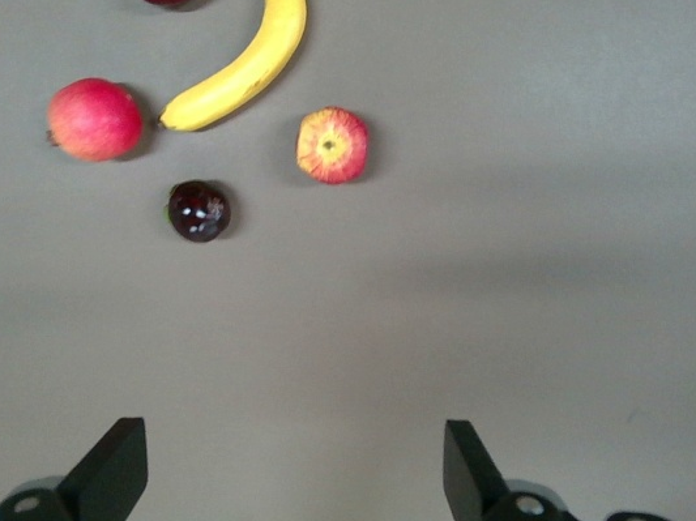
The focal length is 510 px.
Question: Horizontally in the photo, is the path from the small red-and-yellow apple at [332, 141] to the pinkish-red round fruit at [94, 118] to the right or to the left?
Answer: Left.

Question: Should the pinkish-red round fruit at [94, 118] go down or up in the frame in order to reach the small dark plum-like fruit at [199, 206]?
Answer: Down.

Question: I'm trying to figure out the layout here. Is the banana on the left or the right of the pinkish-red round fruit at [94, 118] in the photo?
Answer: Right.

Question: In the photo, do the fingertips sit to the right or to the left of the small dark plum-like fruit at [199, 206]?
Answer: Right.

Question: In this photo, which way must the small dark plum-like fruit at [199, 206] travel vertically to reach the banana: up or down?
Answer: Up.

